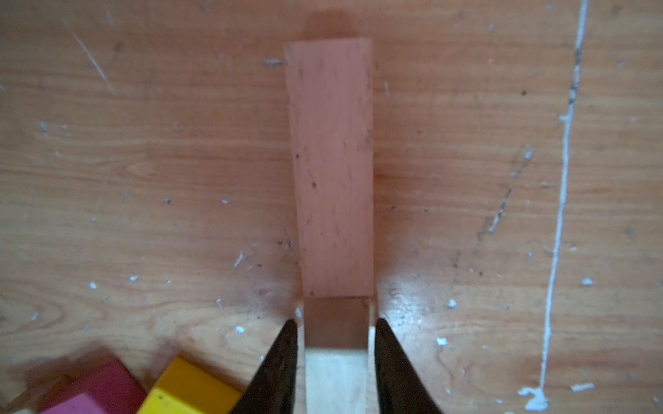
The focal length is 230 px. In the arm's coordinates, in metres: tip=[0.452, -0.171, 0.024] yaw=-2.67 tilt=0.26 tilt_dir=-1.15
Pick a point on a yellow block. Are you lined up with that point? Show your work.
Yellow block: pixel (187, 391)
Going straight down, the gripper lands at: (335, 331)
Gap right in the image ≈ -0.062 m
Gap up in the image ≈ -0.025 m
Image right, in the arm's axes = (cos(yaw), sin(yaw)) = (cos(-2.67), sin(-2.67)) = (-0.891, -0.454)
Image up, in the arm's axes = (-sin(yaw), cos(yaw)) = (0.454, -0.891)
Move = gap right * image right + gap up * image up = -0.062 * (-0.891, -0.454) + (-0.025) * (0.454, -0.891) = (0.044, 0.050) m
Target = tip + move = (0.452, -0.171) + (0.044, 0.050) = (0.496, -0.121) m
Length of the move = sqrt(0.044^2 + 0.050^2) = 0.067 m
Lined up (within 0.02 m)? 0.067 >= 0.02, so no
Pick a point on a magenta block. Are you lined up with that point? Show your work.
Magenta block: pixel (107, 391)
Going straight down, the gripper lands at: (335, 331)
Gap right in the image ≈ -0.098 m
Gap up in the image ≈ -0.027 m
Image right, in the arm's axes = (cos(yaw), sin(yaw)) = (cos(-2.67), sin(-2.67)) = (-0.891, -0.454)
Image up, in the arm's axes = (-sin(yaw), cos(yaw)) = (0.454, -0.891)
Move = gap right * image right + gap up * image up = -0.098 * (-0.891, -0.454) + (-0.027) * (0.454, -0.891) = (0.075, 0.069) m
Target = tip + move = (0.452, -0.171) + (0.075, 0.069) = (0.527, -0.102) m
Length of the move = sqrt(0.075^2 + 0.069^2) = 0.102 m
Lined up (within 0.02 m)? 0.102 >= 0.02, so no
